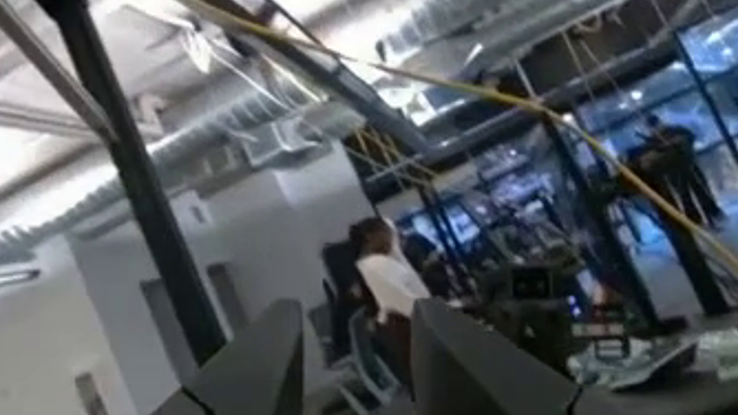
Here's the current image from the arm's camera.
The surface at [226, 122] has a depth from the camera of 5.12 m.
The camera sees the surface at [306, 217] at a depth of 5.64 m.
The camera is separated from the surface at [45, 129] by 3.92 m.
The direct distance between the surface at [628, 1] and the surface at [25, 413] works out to 5.60 m.
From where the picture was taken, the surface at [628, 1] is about 5.74 m away.
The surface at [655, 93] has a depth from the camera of 5.74 m.
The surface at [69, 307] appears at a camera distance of 5.47 m.
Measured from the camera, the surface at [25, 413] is 5.14 m away.
